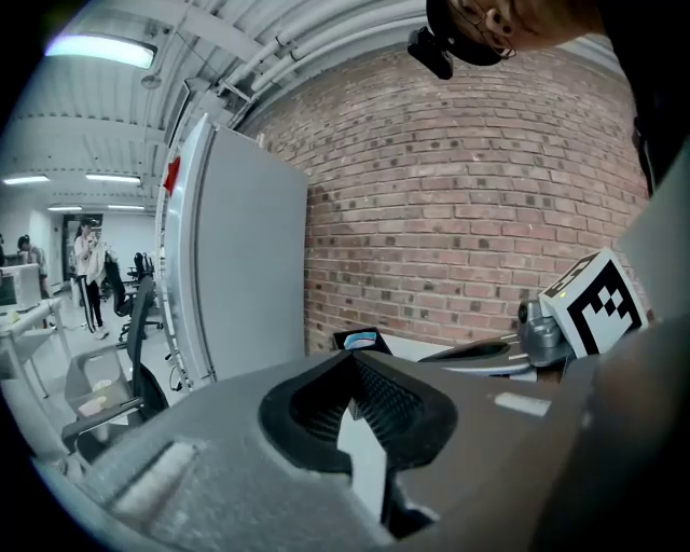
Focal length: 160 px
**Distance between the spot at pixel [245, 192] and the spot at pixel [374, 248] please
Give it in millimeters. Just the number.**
538

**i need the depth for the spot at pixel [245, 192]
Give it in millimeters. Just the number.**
470

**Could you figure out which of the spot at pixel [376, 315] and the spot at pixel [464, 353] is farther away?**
spot at pixel [376, 315]

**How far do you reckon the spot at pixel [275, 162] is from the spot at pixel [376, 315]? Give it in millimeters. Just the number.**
775

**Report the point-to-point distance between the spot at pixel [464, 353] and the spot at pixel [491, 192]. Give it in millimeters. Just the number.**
641

